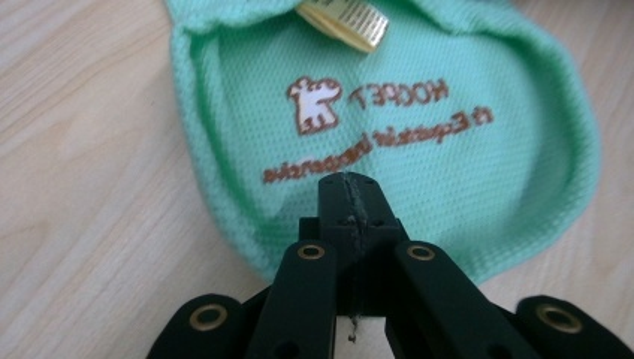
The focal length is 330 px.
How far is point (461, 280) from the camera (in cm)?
6.1
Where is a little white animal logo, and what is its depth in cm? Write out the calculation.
Position in the image: (313, 94)
Endpoints: (296, 108), (340, 96)
Apparent size = sqrt((340 - 296)^2 + (108 - 96)^2) = 46 px
Real size: about 1.9 cm
Distance from the camera = focal length * real size / apparent size = 330 * 1.9 / 46 = 13.6 cm
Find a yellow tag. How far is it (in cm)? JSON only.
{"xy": [346, 18], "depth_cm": 12.1}
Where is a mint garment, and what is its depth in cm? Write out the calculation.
Position in the image: (450, 115)
Endpoints: (189, 141), (597, 141)
Apparent size = 597 - 189 = 408 px
Real size: about 15.8 cm
Distance from the camera = focal length * real size / apparent size = 330 * 15.8 / 408 = 12.8 cm
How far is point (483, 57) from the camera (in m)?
0.142
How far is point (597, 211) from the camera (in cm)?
12.6
